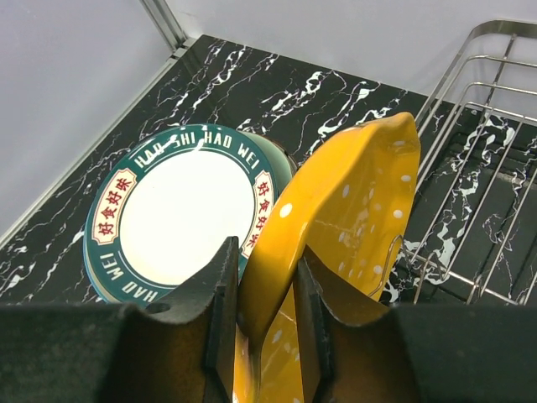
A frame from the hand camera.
Relative to the gripper, how far over to the left or right is the yellow scalloped plate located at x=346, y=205? A rough figure will do. Don't use digits.
Forty-two millimetres to the right.

How far in the gripper's pointing direction does the yellow scalloped plate lie beyond the fingertips? A rough figure will do. Don't use digits.
Thirty-three millimetres.

